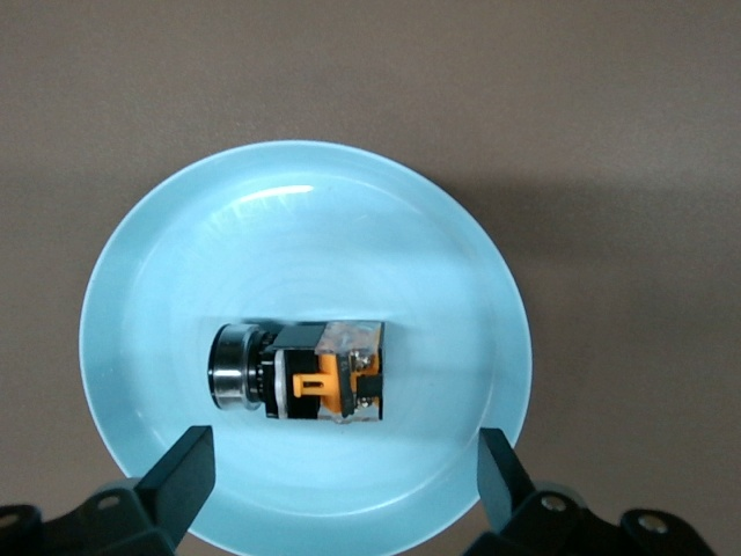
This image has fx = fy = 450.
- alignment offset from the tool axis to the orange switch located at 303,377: 1.6 centimeters left / 2.7 centimeters up.
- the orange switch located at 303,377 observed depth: 16.6 centimeters.
